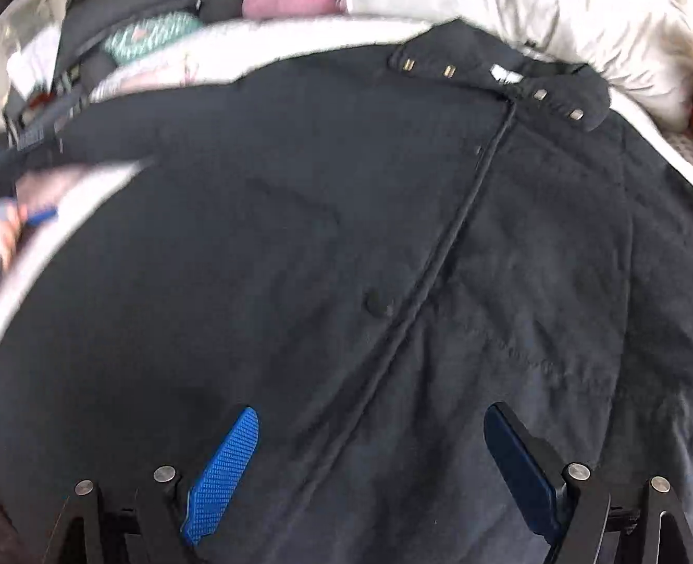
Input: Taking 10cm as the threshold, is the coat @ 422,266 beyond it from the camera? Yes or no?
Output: yes
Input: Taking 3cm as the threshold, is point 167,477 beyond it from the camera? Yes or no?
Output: yes
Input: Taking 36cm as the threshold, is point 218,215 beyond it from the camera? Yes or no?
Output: no
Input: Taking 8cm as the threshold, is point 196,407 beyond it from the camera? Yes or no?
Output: yes
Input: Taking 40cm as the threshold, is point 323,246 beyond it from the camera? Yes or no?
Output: no
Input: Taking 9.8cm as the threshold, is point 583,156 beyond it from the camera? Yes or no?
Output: yes
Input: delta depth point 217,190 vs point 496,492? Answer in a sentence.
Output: The front-to-back separation from point 496,492 back to point 217,190 is 11.6cm.
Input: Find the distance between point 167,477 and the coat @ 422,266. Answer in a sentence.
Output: The distance of point 167,477 from the coat @ 422,266 is about 14.8cm.
